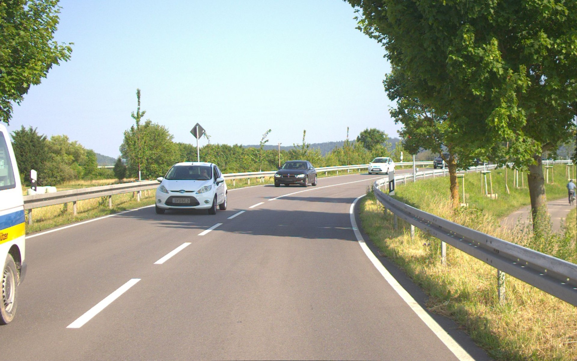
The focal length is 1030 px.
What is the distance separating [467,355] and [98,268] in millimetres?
7576

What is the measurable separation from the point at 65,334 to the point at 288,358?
2244 millimetres

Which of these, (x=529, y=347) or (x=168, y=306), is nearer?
(x=529, y=347)

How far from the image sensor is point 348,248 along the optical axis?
18396 mm

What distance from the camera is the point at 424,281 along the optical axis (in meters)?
13.0

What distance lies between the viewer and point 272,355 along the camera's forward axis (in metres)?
8.15

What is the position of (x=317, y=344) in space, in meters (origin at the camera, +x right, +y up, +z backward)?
(0.26, -1.41, -8.69)

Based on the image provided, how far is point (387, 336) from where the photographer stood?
914 centimetres

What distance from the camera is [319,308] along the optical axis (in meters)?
10.8

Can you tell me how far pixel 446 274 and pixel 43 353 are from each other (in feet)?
20.9

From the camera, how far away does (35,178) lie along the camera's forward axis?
10647 millimetres

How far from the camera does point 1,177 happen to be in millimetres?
9875

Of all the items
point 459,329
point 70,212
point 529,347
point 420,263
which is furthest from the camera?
point 70,212

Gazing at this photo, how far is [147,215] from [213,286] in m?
15.1

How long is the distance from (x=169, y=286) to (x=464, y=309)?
4.05 metres

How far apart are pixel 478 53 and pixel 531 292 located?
807 cm

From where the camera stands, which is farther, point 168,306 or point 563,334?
point 168,306

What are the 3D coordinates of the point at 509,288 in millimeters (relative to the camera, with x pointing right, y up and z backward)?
(2247, -1122, -10393)

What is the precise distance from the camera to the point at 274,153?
252 ft

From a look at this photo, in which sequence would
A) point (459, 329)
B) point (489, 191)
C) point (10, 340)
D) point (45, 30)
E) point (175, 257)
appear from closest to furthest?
point (10, 340), point (459, 329), point (175, 257), point (45, 30), point (489, 191)

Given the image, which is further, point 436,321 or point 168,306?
point 168,306

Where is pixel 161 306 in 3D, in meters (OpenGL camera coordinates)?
(-1.34, -1.37, -11.03)

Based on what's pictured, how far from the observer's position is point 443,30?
19111 mm
